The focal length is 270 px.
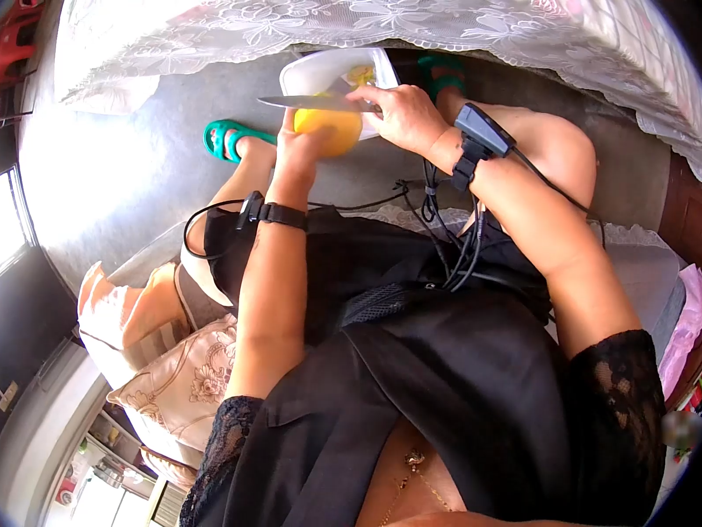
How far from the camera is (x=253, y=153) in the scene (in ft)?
1.97

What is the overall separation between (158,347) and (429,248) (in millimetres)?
560

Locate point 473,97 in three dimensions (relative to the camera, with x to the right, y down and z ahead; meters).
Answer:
(0.364, -0.473, 0.613)

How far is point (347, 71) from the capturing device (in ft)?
1.67

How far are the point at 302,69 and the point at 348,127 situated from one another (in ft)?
0.72

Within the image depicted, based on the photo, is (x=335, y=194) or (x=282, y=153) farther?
(x=335, y=194)

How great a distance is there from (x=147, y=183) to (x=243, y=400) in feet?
3.36

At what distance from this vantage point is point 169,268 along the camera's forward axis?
456 mm

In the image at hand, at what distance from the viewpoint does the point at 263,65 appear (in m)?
0.60

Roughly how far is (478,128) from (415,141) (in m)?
0.09

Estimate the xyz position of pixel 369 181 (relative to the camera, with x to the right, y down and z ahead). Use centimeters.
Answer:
(5.5, -24.0, 76.2)

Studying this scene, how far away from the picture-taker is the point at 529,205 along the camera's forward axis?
0.806ft

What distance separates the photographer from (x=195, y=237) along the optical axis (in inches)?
13.35

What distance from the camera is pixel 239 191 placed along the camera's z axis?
1.570 ft

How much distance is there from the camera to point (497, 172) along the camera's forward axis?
0.864ft

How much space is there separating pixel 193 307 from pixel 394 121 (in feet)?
1.66

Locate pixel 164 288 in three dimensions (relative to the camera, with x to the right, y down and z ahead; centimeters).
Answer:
(-37.0, 5.2, 44.5)

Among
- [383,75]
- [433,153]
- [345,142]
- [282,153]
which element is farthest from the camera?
[383,75]

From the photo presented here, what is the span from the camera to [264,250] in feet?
1.11

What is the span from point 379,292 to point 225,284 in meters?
0.21

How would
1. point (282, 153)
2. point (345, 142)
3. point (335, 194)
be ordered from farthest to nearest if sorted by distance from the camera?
point (335, 194)
point (345, 142)
point (282, 153)
